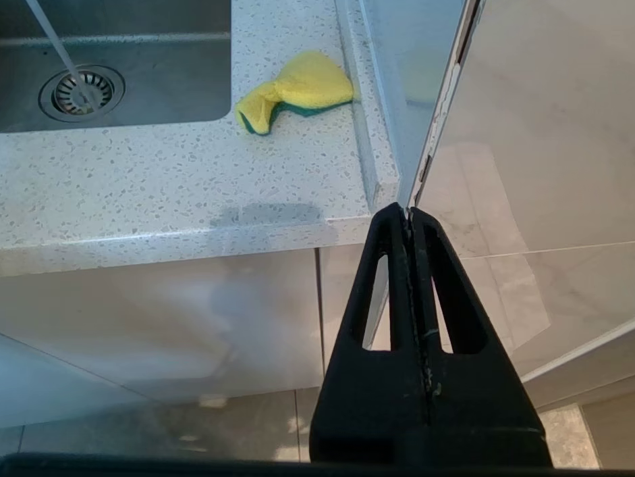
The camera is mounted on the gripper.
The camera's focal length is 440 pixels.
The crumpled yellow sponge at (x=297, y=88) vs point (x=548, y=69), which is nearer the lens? point (x=548, y=69)
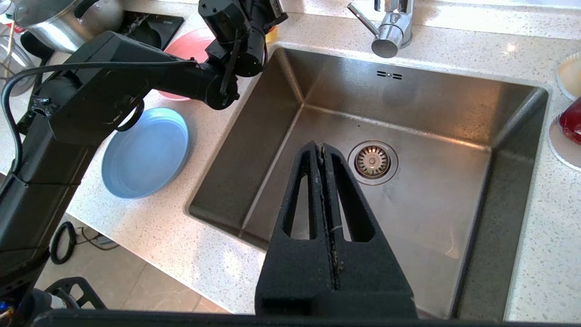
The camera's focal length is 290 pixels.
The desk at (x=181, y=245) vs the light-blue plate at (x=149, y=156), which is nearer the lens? desk
